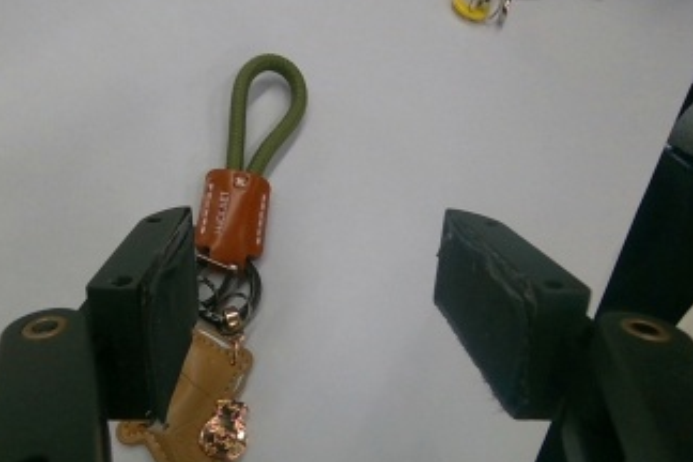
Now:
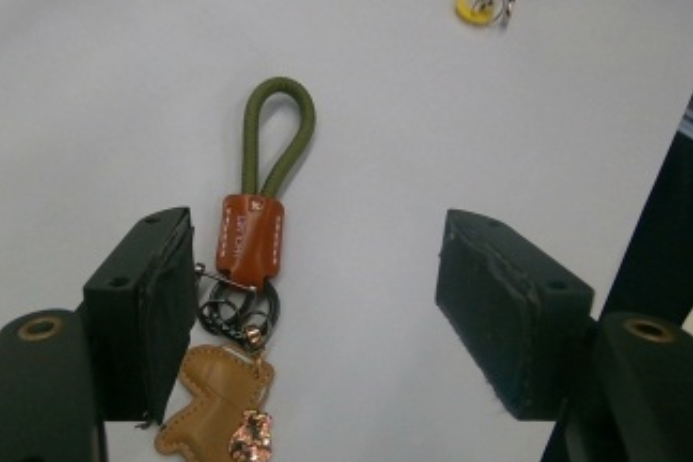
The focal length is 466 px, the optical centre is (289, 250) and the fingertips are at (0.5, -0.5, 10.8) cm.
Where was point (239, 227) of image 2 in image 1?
[222, 203]
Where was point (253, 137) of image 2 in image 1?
[240, 113]
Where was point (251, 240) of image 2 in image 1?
[234, 218]
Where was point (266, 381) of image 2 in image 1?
[243, 369]
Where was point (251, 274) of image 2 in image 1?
[232, 254]
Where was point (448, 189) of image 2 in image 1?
[442, 178]
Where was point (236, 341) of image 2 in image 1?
[212, 323]
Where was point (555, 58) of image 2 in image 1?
[551, 59]
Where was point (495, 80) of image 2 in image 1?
[491, 75]
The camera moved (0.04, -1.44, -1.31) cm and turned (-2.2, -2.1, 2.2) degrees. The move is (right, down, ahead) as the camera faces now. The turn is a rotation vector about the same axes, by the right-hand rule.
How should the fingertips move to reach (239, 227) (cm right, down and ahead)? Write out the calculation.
Match in image 1: (222, 203)
Lens distortion: small
Corrected for the turn = (222, 203) rotated by (2.2, 2.1, -2.2) degrees = (237, 187)
Disparity in y = 187 − 227 = -40 px
Pixels from centre = 187 − 250 = -63 px
Depth = (focal length × move down − pixels from centre × move ahead) ÷ disparity = (466 × (-1.44) − (-63) × (-1.31)) ÷ (-40) = (-671.04 − 82.53) ÷ (-40) = -753.57 ÷ (-40) = 18.8 cm
Right of the camera = (x − centre x) × depth ÷ focal length = (239 − 289) × 18.8 ÷ 466 = -2.0 cm
Down from the camera = (y − centre y) × depth ÷ focal length = (227 − 250) × 18.8 ÷ 466 = -0.9 cm
Offset = (right, down, depth) − fingertips = (-2.0, -0.9, 18.8) − (0.5, -0.5, 10.8) = (-2.5, -0.4, 8.0) cm
Is that point where the fingertips would close? no
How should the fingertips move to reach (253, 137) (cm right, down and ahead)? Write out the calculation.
Match in image 1: (240, 113)
Lens distortion: small
Corrected for the turn = (240, 113) rotated by (2.2, 2.1, -2.2) degrees = (251, 96)
Disparity in y = 96 − 137 = -41 px
Pixels from centre = 96 − 250 = -154 px
Depth = (focal length × move down − pixels from centre × move ahead) ÷ disparity = (466 × (-1.44) − (-154) × (-1.31)) ÷ (-41) = (-671.04 − 201.74) ÷ (-41) = -872.78 ÷ (-41) = 21.3 cm
Right of the camera = (x − centre x) × depth ÷ focal length = (253 − 289) × 21.3 ÷ 466 = -1.6 cm
Down from the camera = (y − centre y) × depth ÷ focal length = (137 − 250) × 21.3 ÷ 466 = -5.2 cm
Offset = (right, down, depth) − fingertips = (-1.6, -5.2, 21.3) − (0.5, -0.5, 10.8) = (-2.1, -4.7, 10.5) cm
Is that point where the fingertips would close? no
